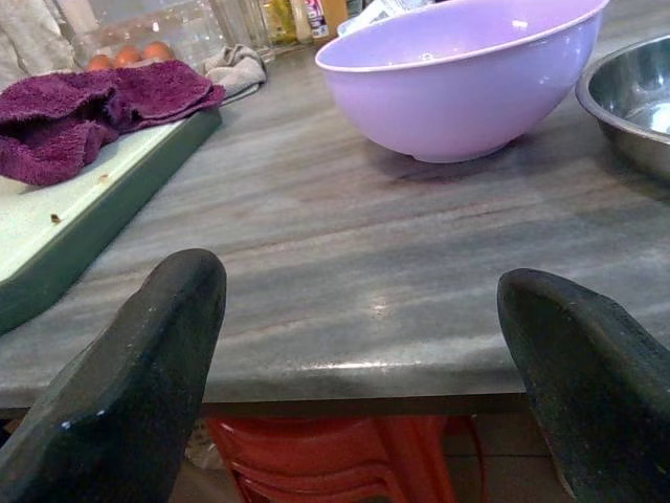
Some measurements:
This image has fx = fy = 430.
[request] Report the depth value at the spot at pixel 151,467. Answer in centimetres. Return JSON.
[reply] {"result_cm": 6}
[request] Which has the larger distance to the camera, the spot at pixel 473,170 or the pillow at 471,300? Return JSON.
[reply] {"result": null}
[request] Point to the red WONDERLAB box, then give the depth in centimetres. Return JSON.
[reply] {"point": null, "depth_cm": null}
[request] Find the lilac bowl. Give the pixel, then the depth in centimetres. Return JSON.
[reply] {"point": [460, 80], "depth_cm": 17}
